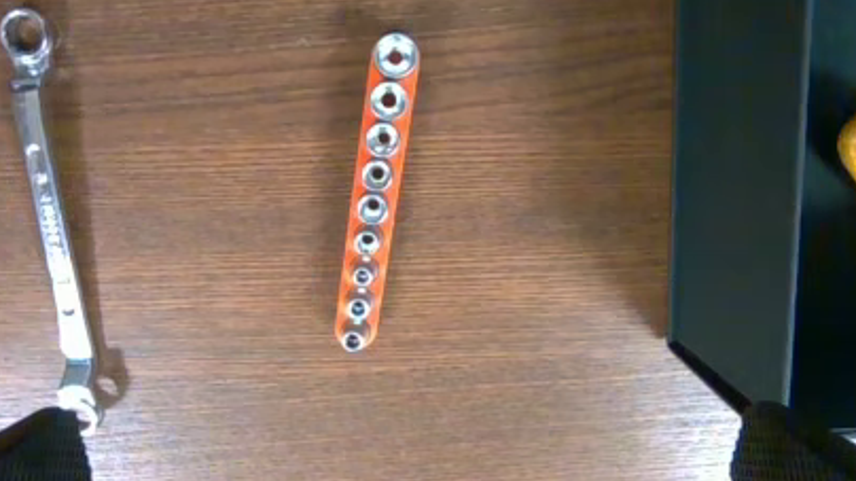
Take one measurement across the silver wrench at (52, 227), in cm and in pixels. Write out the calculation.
Physical size ≈ 16.0 cm
Edge pixels: (22, 10), (79, 417)
Apparent size = √((79 − 22)² + (417 − 10)²) = 411 px
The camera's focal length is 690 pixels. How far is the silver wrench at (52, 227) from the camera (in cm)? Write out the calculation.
Depth = focal length × physical size / apparent size = 690 × 16.0 / 411 = 26.9 cm
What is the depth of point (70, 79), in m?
0.263
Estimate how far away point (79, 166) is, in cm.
26.8
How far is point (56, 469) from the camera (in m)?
0.088
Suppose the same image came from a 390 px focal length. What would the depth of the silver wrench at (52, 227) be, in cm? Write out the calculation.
Depth = focal length × physical size / apparent size = 390 × 16.0 / 411 = 15.2 cm
